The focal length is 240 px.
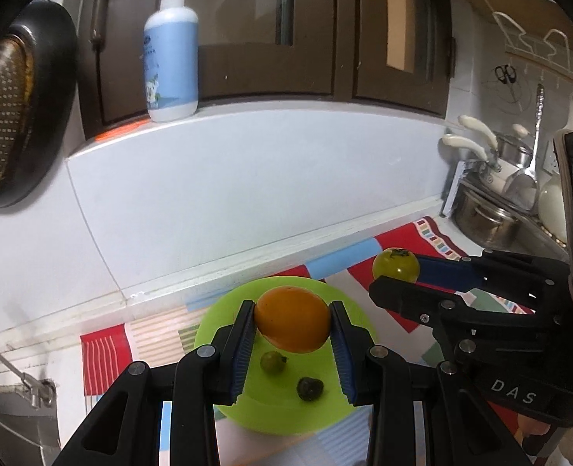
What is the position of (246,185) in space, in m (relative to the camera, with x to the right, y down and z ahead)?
(-0.047, -0.055, 0.273)

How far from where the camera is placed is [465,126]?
338mm

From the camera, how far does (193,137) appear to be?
213 mm

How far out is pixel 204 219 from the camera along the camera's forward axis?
0.268m

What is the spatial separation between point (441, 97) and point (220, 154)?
55.3 cm

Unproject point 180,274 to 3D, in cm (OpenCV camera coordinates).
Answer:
(-14.0, 5.3, 28.7)

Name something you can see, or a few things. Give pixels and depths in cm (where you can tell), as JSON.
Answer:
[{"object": "dark fruit", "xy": [309, 389], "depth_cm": 19.6}, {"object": "small green fruit", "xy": [272, 362], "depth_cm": 22.1}, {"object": "ledge before dark cabinet doors", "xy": [314, 37]}, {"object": "pale tiled wall", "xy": [256, 185], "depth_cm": 27.8}, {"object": "green plate", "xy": [218, 319], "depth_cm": 27.3}, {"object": "blue-and-white bottle", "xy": [171, 56]}]

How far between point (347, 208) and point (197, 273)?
24.8cm

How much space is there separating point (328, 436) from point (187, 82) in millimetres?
378

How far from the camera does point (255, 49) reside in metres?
0.241

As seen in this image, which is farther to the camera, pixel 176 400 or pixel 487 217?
pixel 487 217

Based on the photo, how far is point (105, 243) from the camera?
21.5cm

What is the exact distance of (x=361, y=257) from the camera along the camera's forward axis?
15.26 inches

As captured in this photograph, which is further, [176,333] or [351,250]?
[351,250]

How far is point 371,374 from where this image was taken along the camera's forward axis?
66mm

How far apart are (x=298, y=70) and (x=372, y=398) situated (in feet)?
1.178

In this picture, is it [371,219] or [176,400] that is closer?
[176,400]

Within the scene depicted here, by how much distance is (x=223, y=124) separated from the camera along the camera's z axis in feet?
0.725
